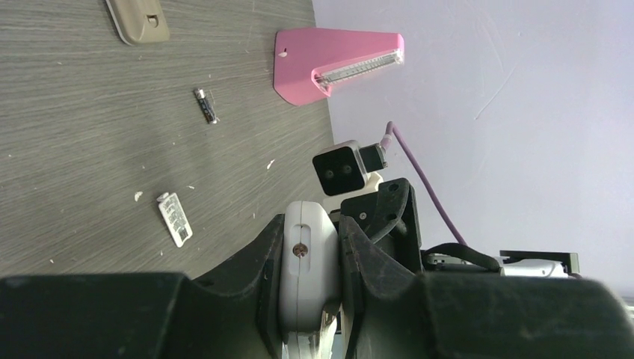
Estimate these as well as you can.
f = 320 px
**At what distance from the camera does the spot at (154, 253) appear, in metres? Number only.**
0.311

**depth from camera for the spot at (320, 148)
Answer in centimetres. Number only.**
68.4

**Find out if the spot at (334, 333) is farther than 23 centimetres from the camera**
No.

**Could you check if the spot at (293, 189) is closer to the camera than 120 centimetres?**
Yes.

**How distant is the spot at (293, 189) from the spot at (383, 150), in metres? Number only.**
0.304

